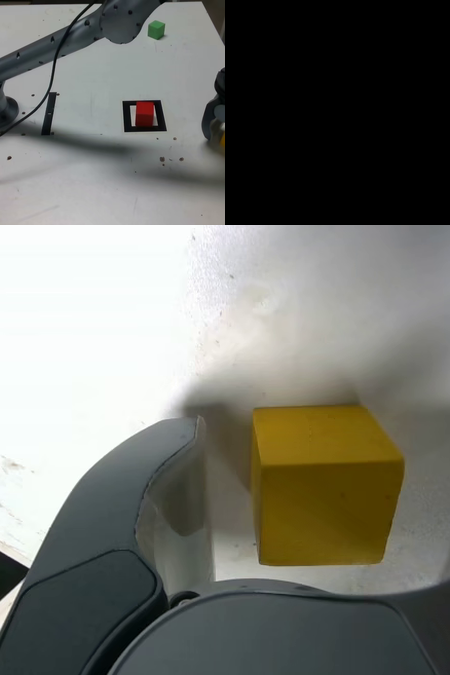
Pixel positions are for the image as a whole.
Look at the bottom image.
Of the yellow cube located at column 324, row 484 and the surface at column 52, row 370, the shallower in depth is the yellow cube located at column 324, row 484.
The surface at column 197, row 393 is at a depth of 14.4 cm.
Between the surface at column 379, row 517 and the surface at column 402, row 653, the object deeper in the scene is the surface at column 379, row 517.
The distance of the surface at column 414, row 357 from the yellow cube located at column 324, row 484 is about 5.9 cm.
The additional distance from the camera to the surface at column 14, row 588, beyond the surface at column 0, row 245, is 7.7 cm.
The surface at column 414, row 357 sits 14.0 cm from the camera.
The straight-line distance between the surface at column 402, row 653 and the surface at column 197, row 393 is 10.8 cm.
